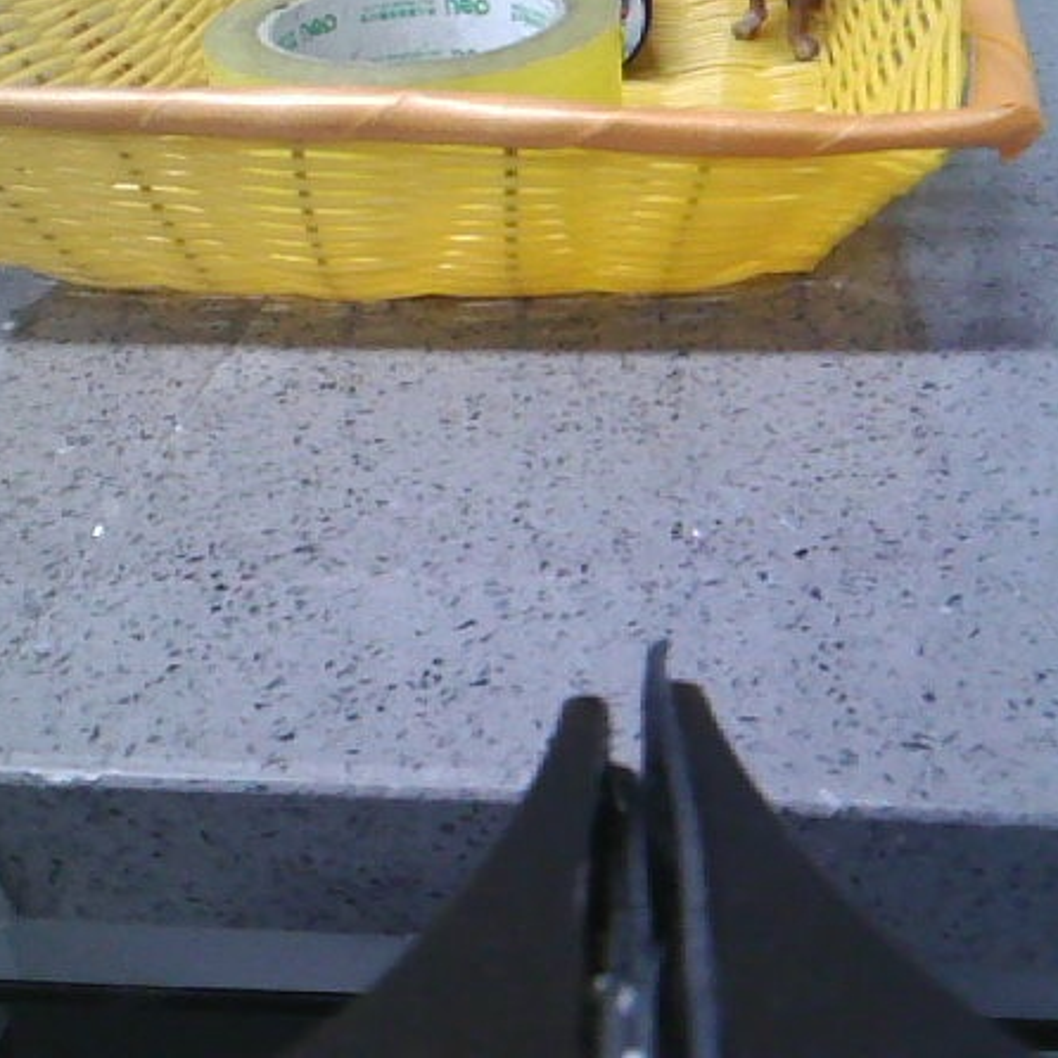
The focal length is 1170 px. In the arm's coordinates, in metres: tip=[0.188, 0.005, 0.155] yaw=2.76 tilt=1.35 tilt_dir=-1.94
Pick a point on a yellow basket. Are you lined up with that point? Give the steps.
Yellow basket: pixel (43, 119)
Going straight down, the gripper lands at: (664, 1055)
Gap right in the image: about -0.126 m
Gap up in the image: about 0.172 m
Image right, in the arm's axes = (cos(yaw), sin(yaw)) = (cos(2.76), sin(2.76)) = (-0.928, 0.372)
Image up, in the arm's axes = (-sin(yaw), cos(yaw)) = (-0.372, -0.928)
Move = gap right * image right + gap up * image up = -0.126 * (-0.928, 0.372) + 0.172 * (-0.372, -0.928) = (0.053, -0.206) m
Target = tip + move = (0.188, 0.005) + (0.053, -0.206) = (0.241, -0.201) m
Distance to move = sqrt(0.053^2 + (-0.206)^2) = 0.213 m
Lined up (within 0.02 m)? 0.213 >= 0.02, so no
